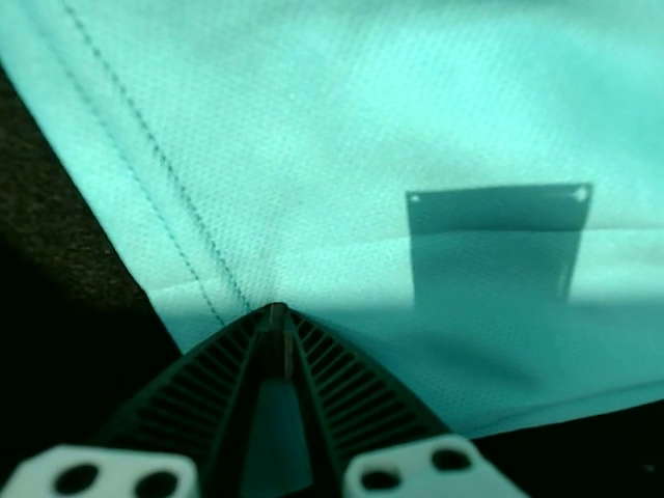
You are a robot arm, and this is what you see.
| distance from camera to pixel 562,282 | 13.2 cm. |
| pixel 168,348 range from camera | 13.6 cm. |
| pixel 558,380 distance to camera | 13.8 cm. |
